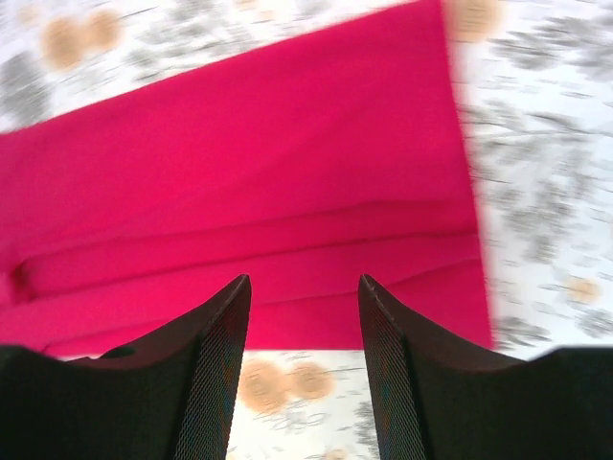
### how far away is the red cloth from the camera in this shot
9.8 inches

